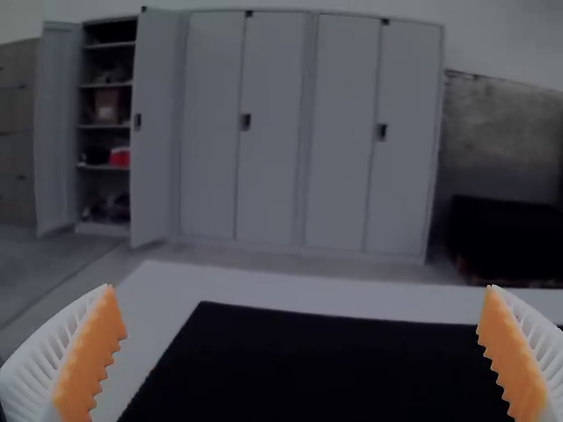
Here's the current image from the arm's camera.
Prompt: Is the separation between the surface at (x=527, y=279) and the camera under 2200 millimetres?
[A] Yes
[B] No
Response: [B]

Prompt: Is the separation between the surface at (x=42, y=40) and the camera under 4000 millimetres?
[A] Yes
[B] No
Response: [A]

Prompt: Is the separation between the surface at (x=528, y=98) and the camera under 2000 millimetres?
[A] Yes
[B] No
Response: [B]

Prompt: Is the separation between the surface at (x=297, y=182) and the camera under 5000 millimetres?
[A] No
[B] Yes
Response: [B]

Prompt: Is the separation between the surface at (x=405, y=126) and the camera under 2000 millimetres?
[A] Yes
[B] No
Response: [B]

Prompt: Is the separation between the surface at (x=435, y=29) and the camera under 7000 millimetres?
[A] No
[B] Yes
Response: [B]

